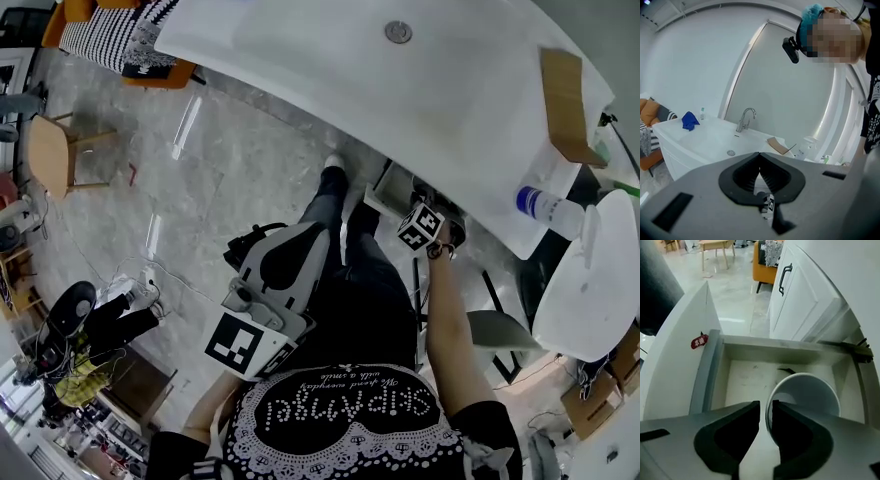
Does the white cup near (805, 393) sit beyond the 6.4 centimeters mark from the camera? Return a boolean.
True

Which has the lower depth value, the drawer near (751, 347) or the spot at (744, 327)?
The drawer near (751, 347).

What is the distance between the camera and the spot at (772, 318)?
60.6 centimeters.

How far is it from the spot at (744, 327) over to the white cup near (805, 393)?
82.8 centimeters.

Can you measure the spot at (809, 269) to the drawer near (751, 347)?
20.1 centimeters.

I'd like to know which is nearer the camera: the spot at (792, 337) or the spot at (809, 269).
The spot at (809, 269).

What distance is there between the spot at (748, 256) and the spot at (849, 371)?
262.0 centimeters.

